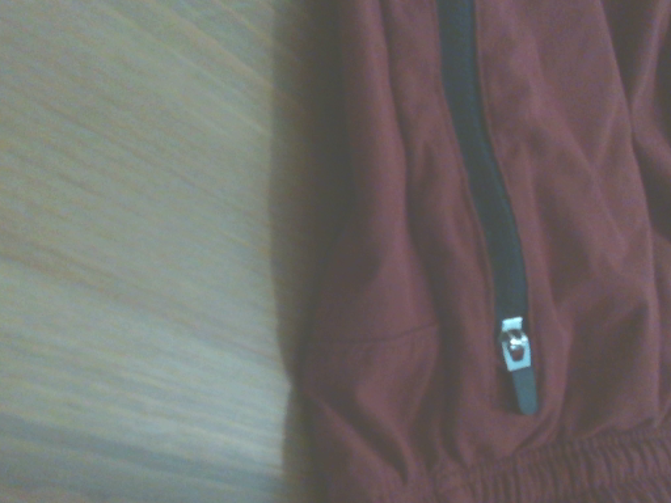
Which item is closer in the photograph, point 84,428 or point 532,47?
point 84,428

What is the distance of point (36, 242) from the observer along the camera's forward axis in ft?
0.411

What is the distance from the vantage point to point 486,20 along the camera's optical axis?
0.183 meters

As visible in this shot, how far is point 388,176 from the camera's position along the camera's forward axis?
161 millimetres

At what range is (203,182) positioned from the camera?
0.147m

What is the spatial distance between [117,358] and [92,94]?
44mm

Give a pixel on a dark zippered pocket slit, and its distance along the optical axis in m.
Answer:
[486, 190], 0.174 m

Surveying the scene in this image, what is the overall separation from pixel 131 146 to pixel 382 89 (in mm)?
54

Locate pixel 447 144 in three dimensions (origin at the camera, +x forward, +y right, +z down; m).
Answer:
(0.173, 0.024, -0.023)

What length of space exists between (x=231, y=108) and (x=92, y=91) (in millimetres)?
28

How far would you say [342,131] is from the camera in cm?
17.2

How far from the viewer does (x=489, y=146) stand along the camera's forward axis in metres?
0.177

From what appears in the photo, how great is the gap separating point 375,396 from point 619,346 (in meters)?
0.068

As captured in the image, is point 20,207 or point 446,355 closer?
point 20,207

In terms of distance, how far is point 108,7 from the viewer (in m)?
0.137

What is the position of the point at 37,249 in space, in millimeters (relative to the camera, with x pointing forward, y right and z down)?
(125, -47, 0)

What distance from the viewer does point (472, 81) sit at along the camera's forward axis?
17.8 cm
